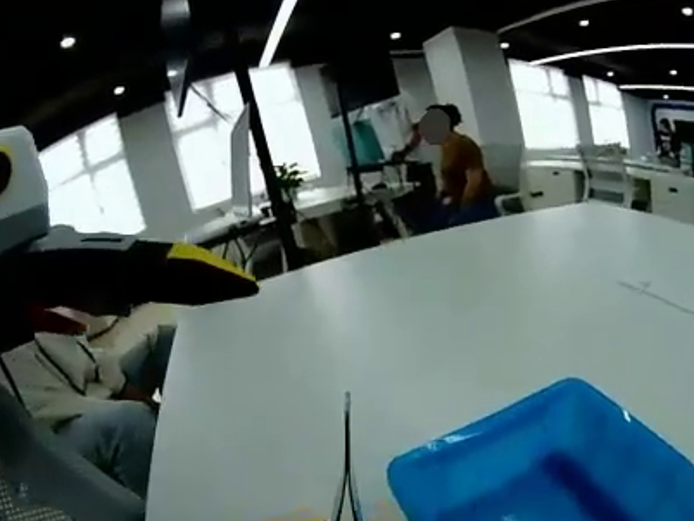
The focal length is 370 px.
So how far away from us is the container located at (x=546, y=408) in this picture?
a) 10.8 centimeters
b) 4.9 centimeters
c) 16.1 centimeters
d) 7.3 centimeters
c

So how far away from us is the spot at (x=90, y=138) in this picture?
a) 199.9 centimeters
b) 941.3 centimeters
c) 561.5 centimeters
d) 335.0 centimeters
d

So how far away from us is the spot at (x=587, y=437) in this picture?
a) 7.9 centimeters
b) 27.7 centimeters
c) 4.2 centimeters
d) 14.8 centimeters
d

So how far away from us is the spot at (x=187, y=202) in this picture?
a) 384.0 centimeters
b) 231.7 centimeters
a

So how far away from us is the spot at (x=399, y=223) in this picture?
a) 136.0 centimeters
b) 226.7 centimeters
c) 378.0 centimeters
b

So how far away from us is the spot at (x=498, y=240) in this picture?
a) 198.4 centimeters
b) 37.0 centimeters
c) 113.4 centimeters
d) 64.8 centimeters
d

